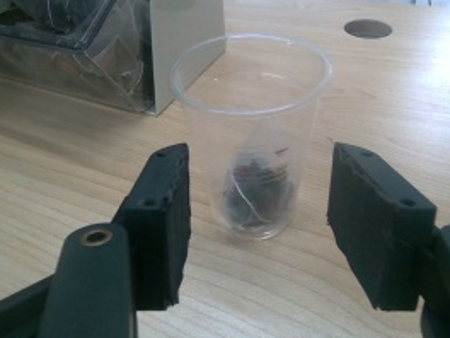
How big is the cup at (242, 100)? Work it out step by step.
Actual span ~ 9.5 cm
Edge pixels: (213, 210), (261, 34)
Span in the image = sqrt((261 - 213)**2 + (210 - 34)**2) = 182 px
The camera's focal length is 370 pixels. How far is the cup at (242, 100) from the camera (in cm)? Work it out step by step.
Depth = focal length * actual span / span in the image = 370 * 9.5 / 182 = 19.3 cm
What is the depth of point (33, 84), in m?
0.350
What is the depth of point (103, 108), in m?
0.314
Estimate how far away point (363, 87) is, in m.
0.312
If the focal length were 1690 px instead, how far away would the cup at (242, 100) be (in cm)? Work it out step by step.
Depth = focal length * actual span / span in the image = 1690 * 9.5 / 182 = 88.2 cm
